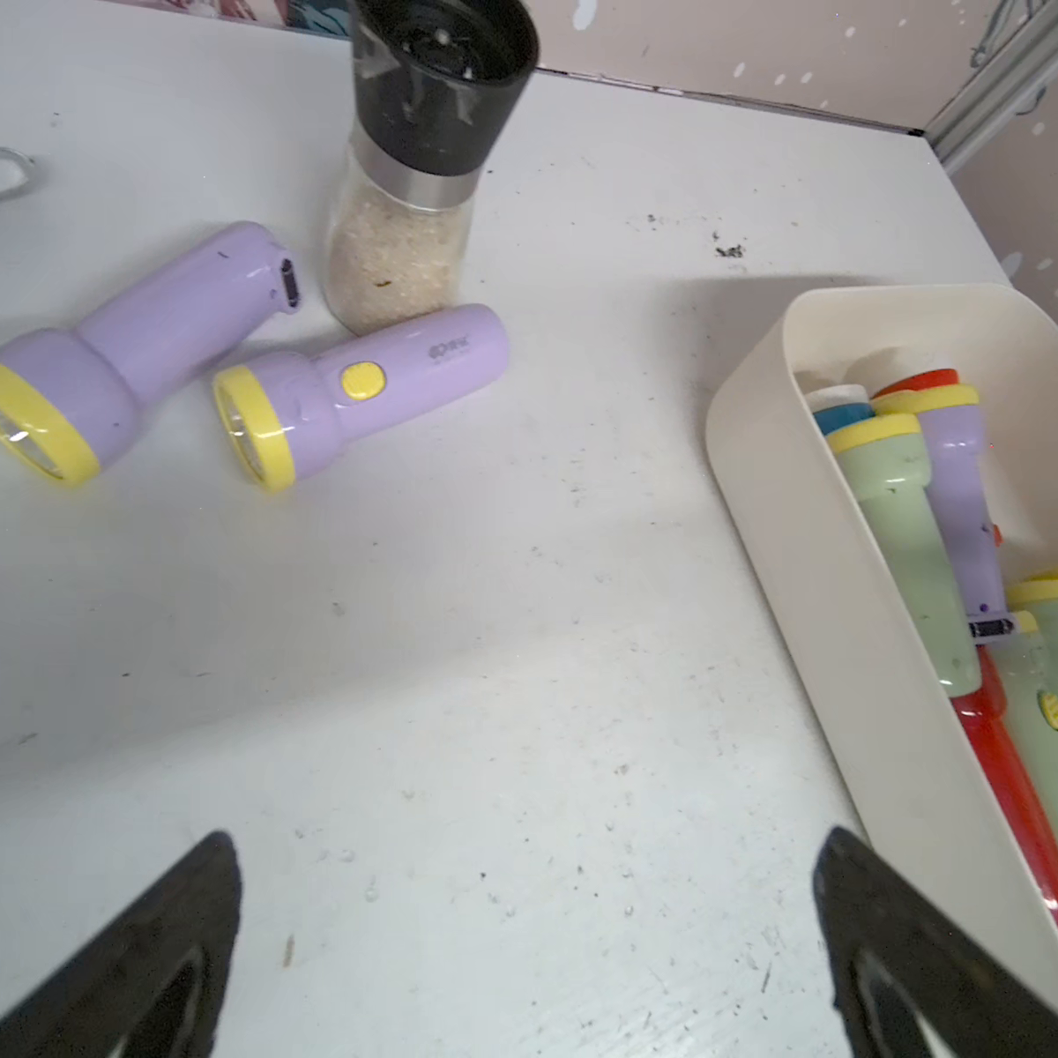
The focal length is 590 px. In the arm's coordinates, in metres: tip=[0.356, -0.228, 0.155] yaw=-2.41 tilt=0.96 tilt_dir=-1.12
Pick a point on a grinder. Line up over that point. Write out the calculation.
Grinder: at (404, 227)
Spot straight below the gripper: (382, 834)
Gap right in the image ≈ -0.021 m (as if seen from straight overhead; perspective puts the point's pixel right of the landing spot)
Gap up in the image ≈ 0.201 m
Image right, in the arm's axes = (cos(yaw), sin(yaw)) = (cos(-2.41), sin(-2.41)) = (-0.744, -0.668)
Image up, in the arm's axes = (-sin(yaw), cos(yaw)) = (0.668, -0.744)
Move = gap right × image right + gap up × image up = -0.021 × (-0.744, -0.668) + 0.201 × (0.668, -0.744) = (0.150, -0.136) m
Target = tip + move = (0.356, -0.228) + (0.150, -0.136) = (0.506, -0.364) m
Distance to move = √(0.150² + (-0.136)²) = 0.202 m
Lined up already (within 0.02 m)? 0.202 ≥ 0.02, so no
